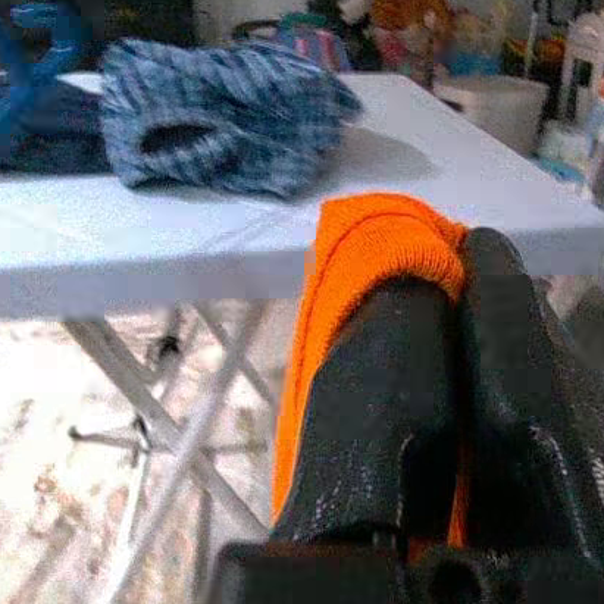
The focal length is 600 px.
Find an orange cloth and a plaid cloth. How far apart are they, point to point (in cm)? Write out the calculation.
Orange cloth: pixel (378, 237), depth ~ 7.8 cm
Plaid cloth: pixel (244, 118), depth ~ 52.4 cm
Difference across the image ~ 16.4 cm
Depth difference = 52.4 - 7.8 = 44.6 cm
Total distance = sqrt(difference across the image**2 + depth difference**2) = sqrt(16.4**2 + 44.6**2) = 47.5 cm
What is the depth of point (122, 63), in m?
0.542
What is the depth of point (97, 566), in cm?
97.2
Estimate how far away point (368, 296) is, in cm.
7.3
